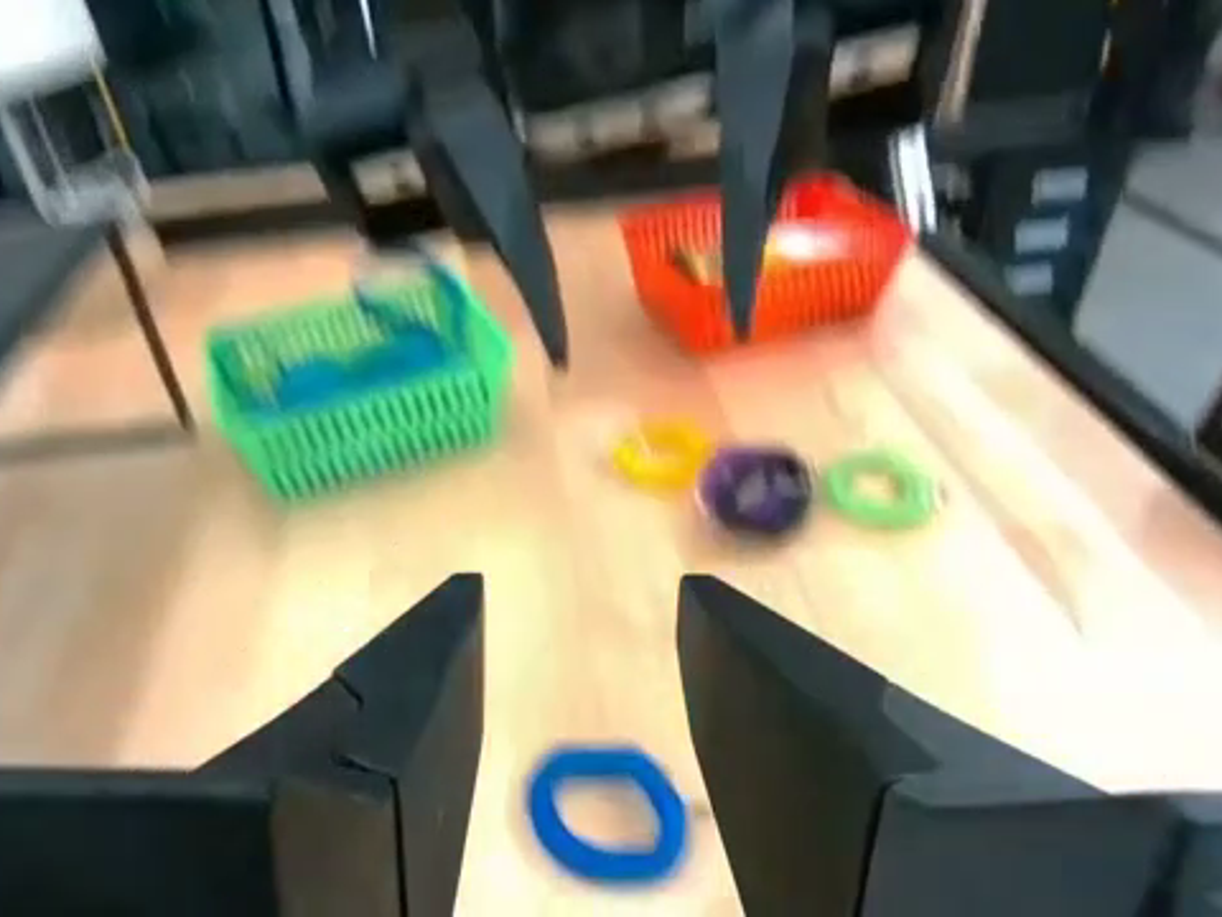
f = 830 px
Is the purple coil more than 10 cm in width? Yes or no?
no
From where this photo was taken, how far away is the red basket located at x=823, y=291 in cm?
52.5 cm
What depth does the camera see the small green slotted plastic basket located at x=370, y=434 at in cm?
44.4 cm
